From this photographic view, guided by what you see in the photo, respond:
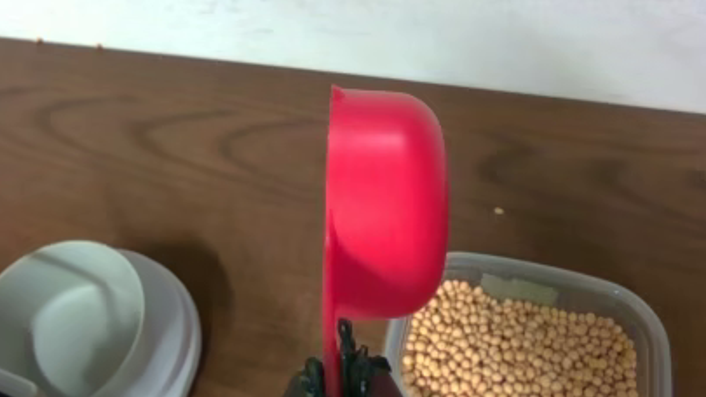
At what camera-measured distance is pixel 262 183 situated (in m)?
0.499

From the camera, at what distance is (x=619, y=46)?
479 mm

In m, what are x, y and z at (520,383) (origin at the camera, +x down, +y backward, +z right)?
(0.113, -0.344, 0.101)

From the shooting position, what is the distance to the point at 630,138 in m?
0.510

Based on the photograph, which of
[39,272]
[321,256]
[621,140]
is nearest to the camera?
[39,272]

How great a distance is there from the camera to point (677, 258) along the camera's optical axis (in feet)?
1.463

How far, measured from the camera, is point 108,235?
479 millimetres

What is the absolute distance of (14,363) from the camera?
368 mm

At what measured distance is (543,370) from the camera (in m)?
0.349

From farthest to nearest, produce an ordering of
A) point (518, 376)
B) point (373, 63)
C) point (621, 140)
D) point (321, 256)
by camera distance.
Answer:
1. point (373, 63)
2. point (621, 140)
3. point (321, 256)
4. point (518, 376)

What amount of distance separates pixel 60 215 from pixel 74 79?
0.560 feet

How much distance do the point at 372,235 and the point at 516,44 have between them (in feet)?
1.463

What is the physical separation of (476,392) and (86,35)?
52.4cm

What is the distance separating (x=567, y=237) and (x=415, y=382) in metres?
0.193

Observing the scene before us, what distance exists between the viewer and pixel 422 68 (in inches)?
21.35

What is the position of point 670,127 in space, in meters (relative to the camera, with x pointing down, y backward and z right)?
(-0.062, -0.515, 0.281)

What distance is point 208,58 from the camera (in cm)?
58.6

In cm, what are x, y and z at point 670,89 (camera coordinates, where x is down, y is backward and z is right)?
(-9.5, -50.7, 27.6)

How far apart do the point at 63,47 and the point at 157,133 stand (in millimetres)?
184

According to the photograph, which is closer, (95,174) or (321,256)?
(321,256)

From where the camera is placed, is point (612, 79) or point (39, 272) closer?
point (39, 272)

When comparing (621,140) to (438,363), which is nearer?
(438,363)

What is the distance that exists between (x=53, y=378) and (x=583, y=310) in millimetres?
360
